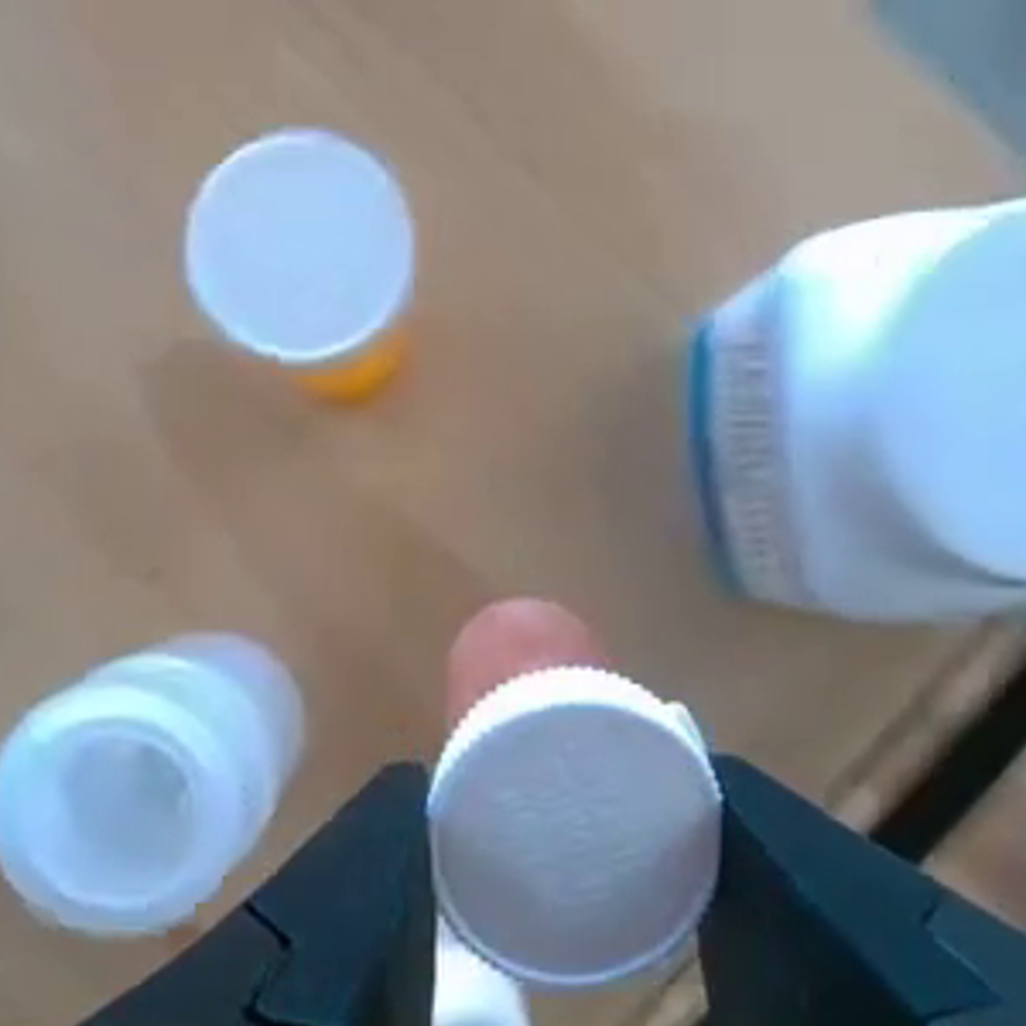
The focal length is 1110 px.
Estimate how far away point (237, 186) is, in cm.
13.0
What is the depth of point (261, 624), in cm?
19.4
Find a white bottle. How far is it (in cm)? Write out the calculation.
Pixel: (148, 757)
Opposite edges: (63, 692), (235, 864)
Apparent size = √((235 - 63)² + (864 - 692)²) = 243 px
Actual size ≈ 2.9 cm
Depth = focal length × actual size / apparent size = 1110 × 2.9 / 243 = 13.2 cm
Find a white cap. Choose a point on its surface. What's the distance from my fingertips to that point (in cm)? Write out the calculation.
Where the fingertips would meet: at (567, 805), depth ≈ 10.9 cm
White cap: at (572, 801), depth ≈ 9.0 cm
Forward = object depth - fingertip depth = 9.0 - 10.9 = -1.9 cm
Right of the fingertips ≈ -0.1 cm
Down from the fingertips ≈ -0.3 cm
Total distance = √(forward² + right² + down²) = √((-1.9)² + (-0.1)² + (-0.3)²) = 1.9 cm
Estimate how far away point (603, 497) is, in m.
0.19
